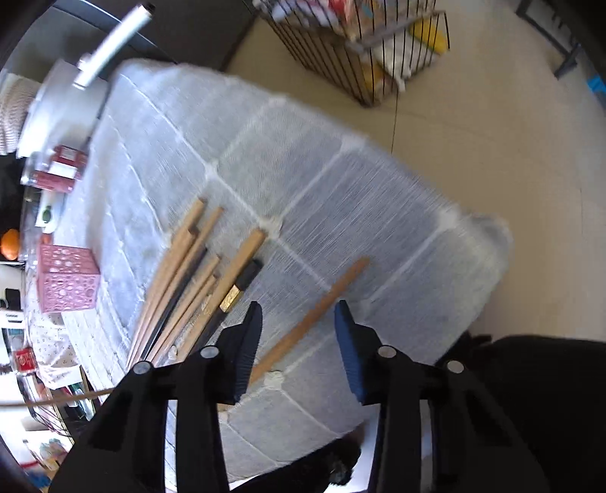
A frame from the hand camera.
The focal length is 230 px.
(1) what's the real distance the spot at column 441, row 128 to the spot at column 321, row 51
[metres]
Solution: The distance is about 0.297 metres.
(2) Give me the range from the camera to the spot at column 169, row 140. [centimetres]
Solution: 18.6 centimetres or so.
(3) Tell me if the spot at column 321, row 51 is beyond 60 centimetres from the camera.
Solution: No
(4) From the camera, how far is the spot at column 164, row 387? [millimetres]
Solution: That's 64 millimetres.
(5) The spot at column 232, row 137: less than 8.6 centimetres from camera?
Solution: No
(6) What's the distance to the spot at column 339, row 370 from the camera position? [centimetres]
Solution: 12.2 centimetres from the camera.
